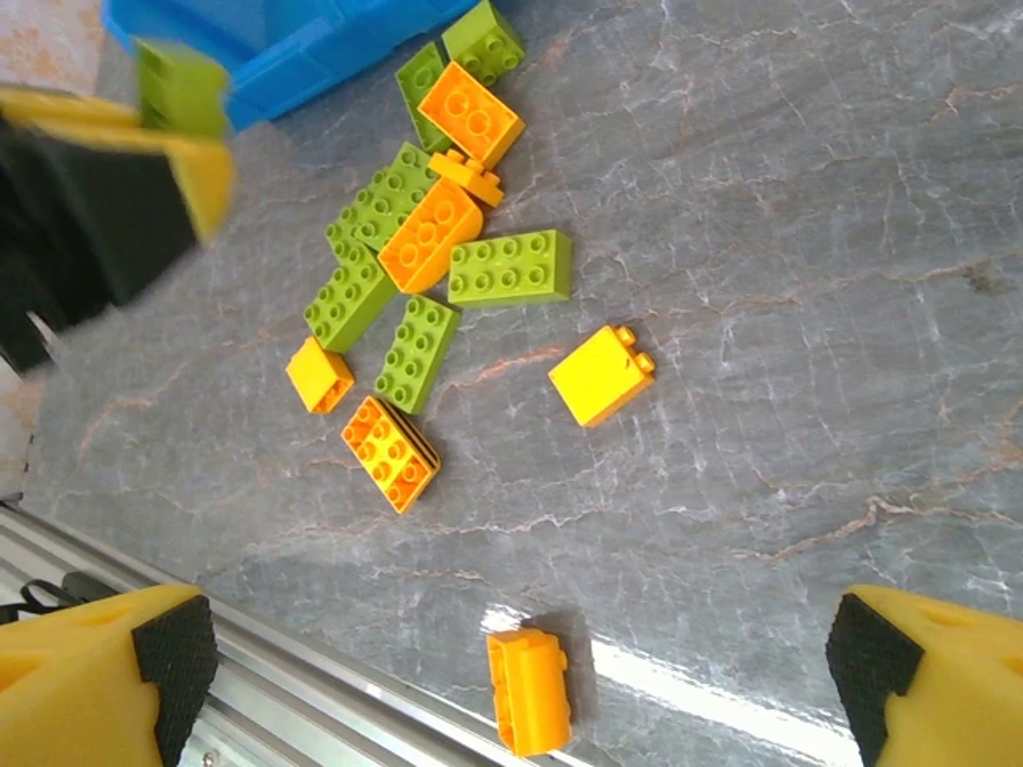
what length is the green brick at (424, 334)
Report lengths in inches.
Estimated 2.5 in.

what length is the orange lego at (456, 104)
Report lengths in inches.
Estimated 2.1 in.

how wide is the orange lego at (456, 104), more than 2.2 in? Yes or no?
No.

